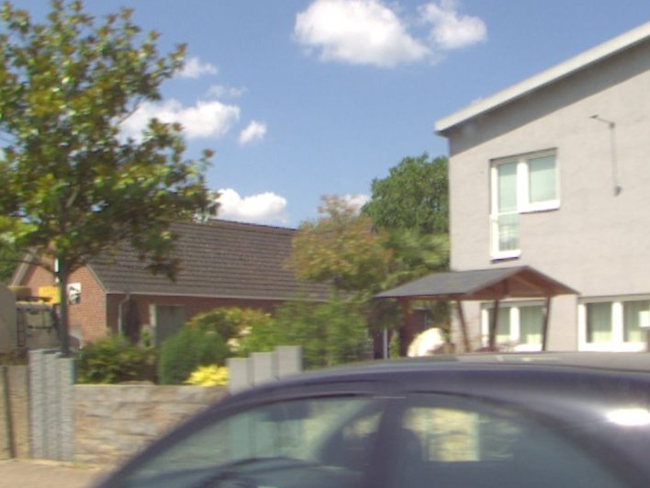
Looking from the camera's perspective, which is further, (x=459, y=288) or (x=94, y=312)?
(x=94, y=312)

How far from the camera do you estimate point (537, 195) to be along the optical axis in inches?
781

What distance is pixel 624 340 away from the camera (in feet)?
59.7

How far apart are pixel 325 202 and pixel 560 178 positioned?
5.47 m

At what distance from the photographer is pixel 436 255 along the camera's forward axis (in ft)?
59.5

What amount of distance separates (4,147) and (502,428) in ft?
39.7

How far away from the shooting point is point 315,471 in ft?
13.1

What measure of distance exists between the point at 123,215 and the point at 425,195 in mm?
68970

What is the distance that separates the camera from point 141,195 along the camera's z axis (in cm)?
1268

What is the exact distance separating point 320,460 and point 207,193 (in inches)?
397

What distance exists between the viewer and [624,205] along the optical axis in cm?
1802

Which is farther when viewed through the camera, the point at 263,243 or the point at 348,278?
the point at 263,243

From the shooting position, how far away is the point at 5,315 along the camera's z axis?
91.1 feet

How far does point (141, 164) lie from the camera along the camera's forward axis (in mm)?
12745

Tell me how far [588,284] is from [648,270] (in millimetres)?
1345

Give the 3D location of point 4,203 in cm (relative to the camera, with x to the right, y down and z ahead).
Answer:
(-421, -49, 1237)

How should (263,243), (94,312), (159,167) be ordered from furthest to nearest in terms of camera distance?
1. (263,243)
2. (94,312)
3. (159,167)

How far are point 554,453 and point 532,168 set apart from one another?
18.2m

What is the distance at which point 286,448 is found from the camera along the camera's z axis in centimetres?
409

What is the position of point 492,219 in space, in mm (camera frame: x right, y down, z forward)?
(3812, -524, 20422)

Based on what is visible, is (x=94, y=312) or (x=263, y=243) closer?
(x=94, y=312)

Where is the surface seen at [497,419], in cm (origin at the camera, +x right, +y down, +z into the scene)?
(43, 42, 221)

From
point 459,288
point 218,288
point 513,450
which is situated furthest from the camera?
point 218,288
